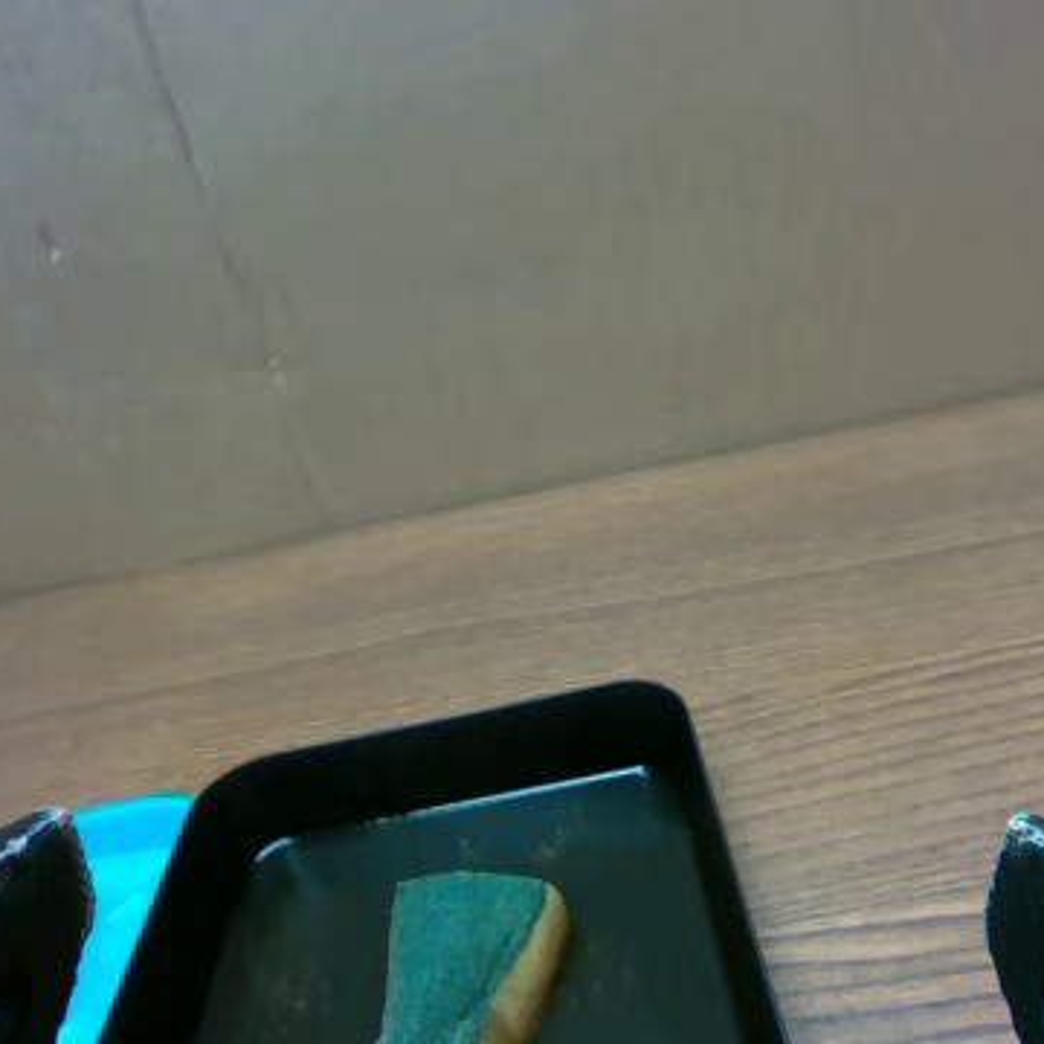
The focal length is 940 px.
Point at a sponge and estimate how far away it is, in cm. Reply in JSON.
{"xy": [459, 952], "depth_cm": 27.8}
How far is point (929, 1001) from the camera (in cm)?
26.3
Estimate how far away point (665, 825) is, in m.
0.336
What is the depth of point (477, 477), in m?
0.629
